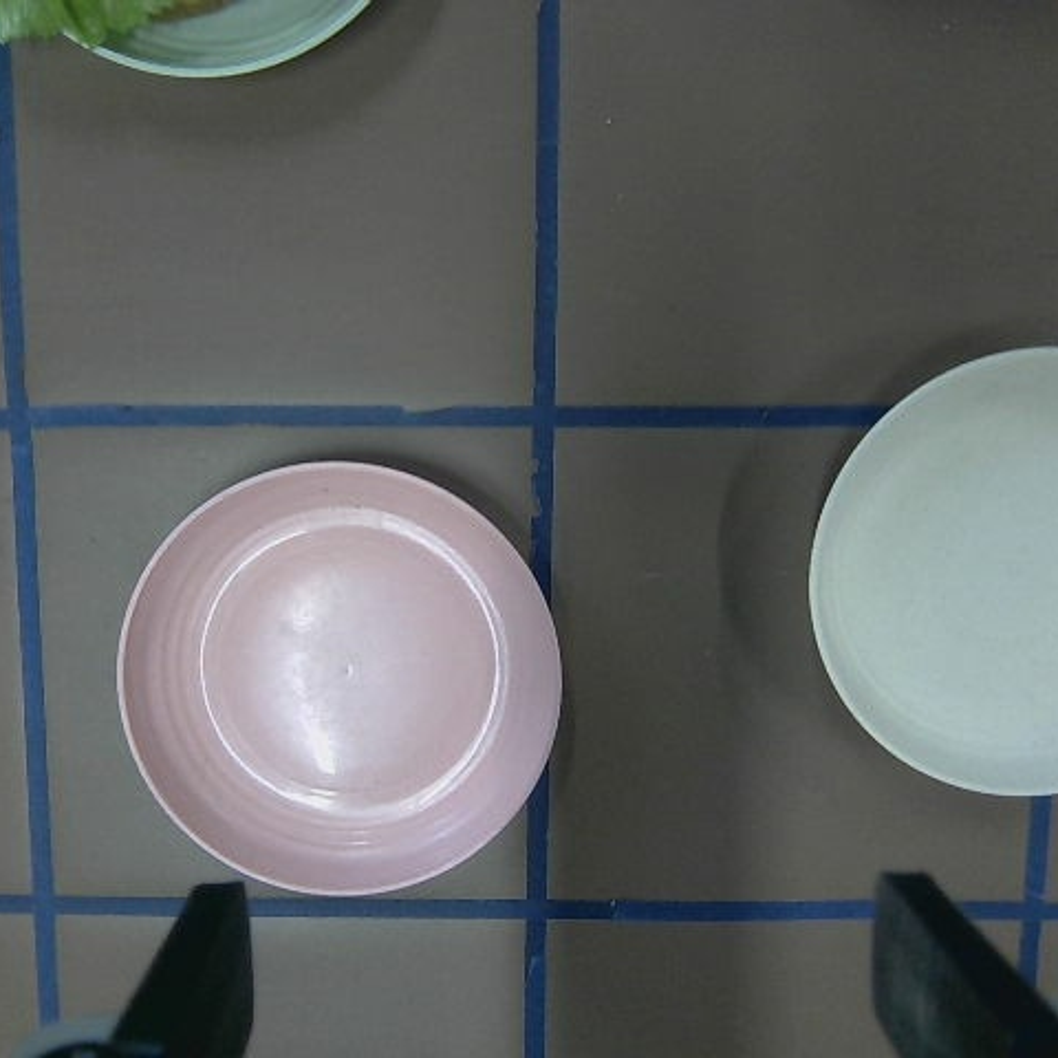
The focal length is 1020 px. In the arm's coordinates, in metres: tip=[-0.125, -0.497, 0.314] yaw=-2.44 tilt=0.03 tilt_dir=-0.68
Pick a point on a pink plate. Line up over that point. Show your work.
Pink plate: pixel (340, 673)
Spot straight below the gripper: (511, 599)
Error right in the picture ≈ -0.083 m
Error up in the picture ≈ -0.036 m
Picture right, in the arm's axes = (cos(yaw), sin(yaw)) = (cos(-2.44), sin(-2.44)) = (-0.764, -0.645)
Picture up, in the arm's axes = (-sin(yaw), cos(yaw)) = (0.645, -0.764)
Move = error right · picture right + error up · picture up = -0.083 · (-0.764, -0.645) + (-0.036) · (0.645, -0.764) = (0.040, 0.081) m
New position = tip + move = (-0.125, -0.497) + (0.040, 0.081) = (-0.085, -0.416) m
Distance to move = √(0.040² + 0.081²) = 0.090 m
Already lined up (within 0.02 m)? 0.090 ≥ 0.02, so no
